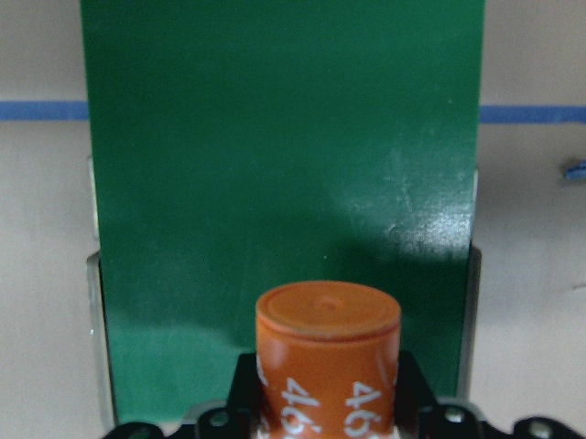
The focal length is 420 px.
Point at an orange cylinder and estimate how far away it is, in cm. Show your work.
Position in the image: (328, 333)
Edges: (257, 359), (396, 359)
Size in the image = 396 − 257 = 139 px
Actual size ≈ 4.5 cm
Depth = focal length × actual size / size in the image = 420 × 4.5 / 139 = 13.6 cm
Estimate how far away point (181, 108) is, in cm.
15.6
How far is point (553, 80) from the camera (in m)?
0.236
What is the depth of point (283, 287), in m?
0.156
